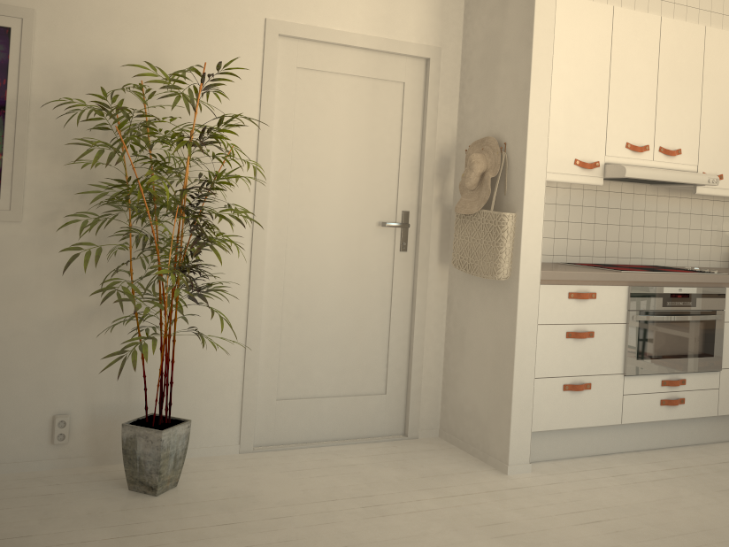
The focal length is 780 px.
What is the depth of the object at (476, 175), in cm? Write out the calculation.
Edges: (488, 137), (473, 213)
Real span ≈ 38.0 cm
Span in pixels = √((488 - 473)² + (213 - 137)²) = 77 px
Distance = focal length × real span / span in pixels = 780 × 38.0 / 77 = 384.9 cm
